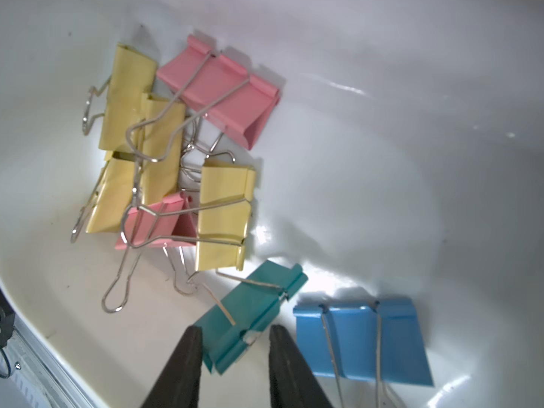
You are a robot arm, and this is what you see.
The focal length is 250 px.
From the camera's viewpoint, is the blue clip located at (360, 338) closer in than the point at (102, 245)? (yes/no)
Yes.
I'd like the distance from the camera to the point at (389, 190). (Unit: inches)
4.3 inches.
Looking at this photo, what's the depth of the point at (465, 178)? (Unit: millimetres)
101 millimetres.
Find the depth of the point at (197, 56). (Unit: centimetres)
10.8 centimetres.
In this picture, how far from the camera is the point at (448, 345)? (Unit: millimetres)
118 millimetres.
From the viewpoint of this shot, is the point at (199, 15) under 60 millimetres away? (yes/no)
No.
